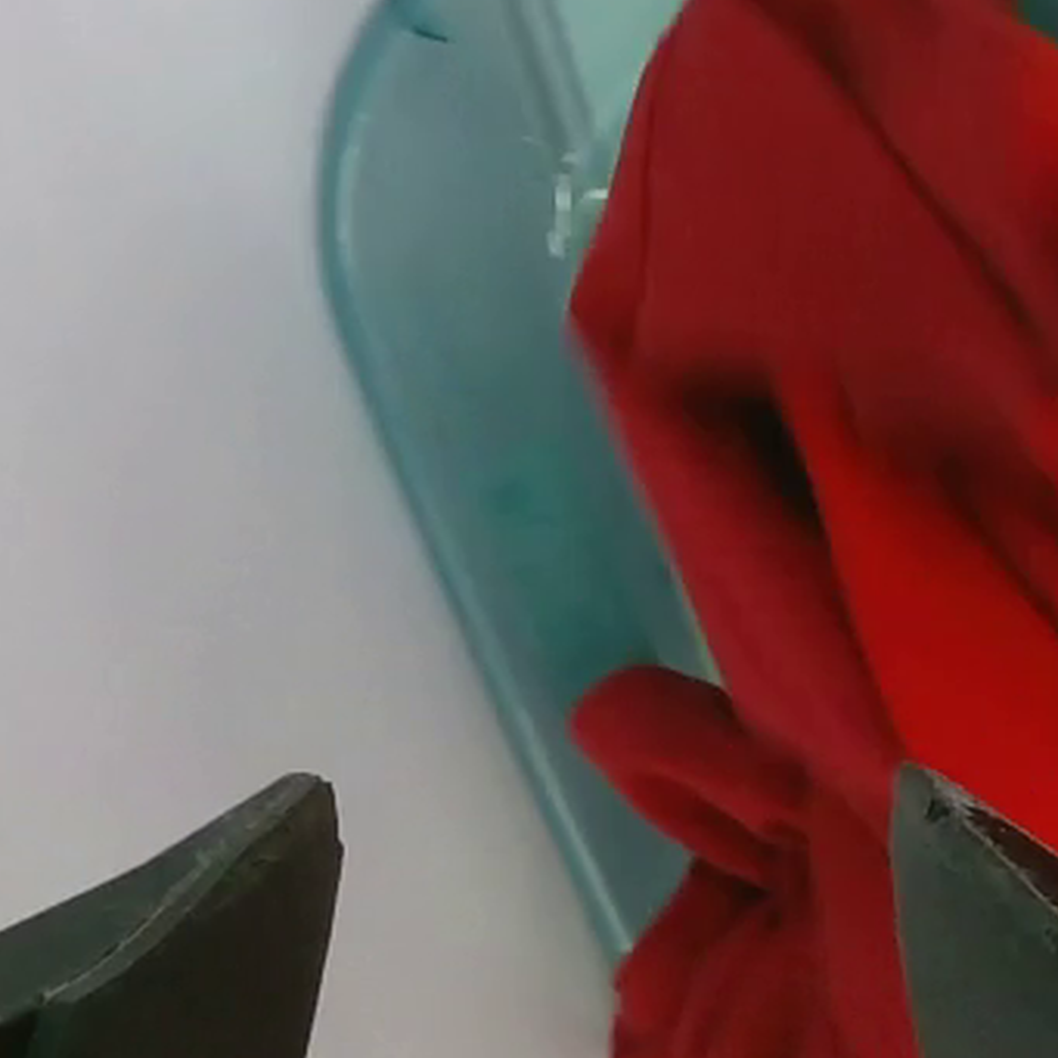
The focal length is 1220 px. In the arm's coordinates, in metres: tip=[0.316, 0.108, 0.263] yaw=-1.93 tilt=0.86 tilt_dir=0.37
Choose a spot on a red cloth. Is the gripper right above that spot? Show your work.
Red cloth: pixel (938, 321)
Spot straight below the gripper: (959, 626)
Gap right in the picture ~ -0.009 m
Gap up in the picture ~ 0.055 m
Picture right, in the arm's axes = (cos(yaw), sin(yaw)) = (cos(-1.93), sin(-1.93)) = (-0.352, -0.936)
Picture up, in the arm's axes = (-sin(yaw), cos(yaw)) = (0.936, -0.352)
Move = gap right * picture right + gap up * picture up = -0.009 * (-0.352, -0.936) + 0.055 * (0.936, -0.352) = (0.055, -0.011) m
New position = tip + move = (0.316, 0.108) + (0.055, -0.011) = (0.371, 0.097) m
Distance to move = sqrt(0.055**2 + (-0.011)**2) = 0.056 m
Lined up (within 0.02 m)? 0.056 >= 0.02, so no
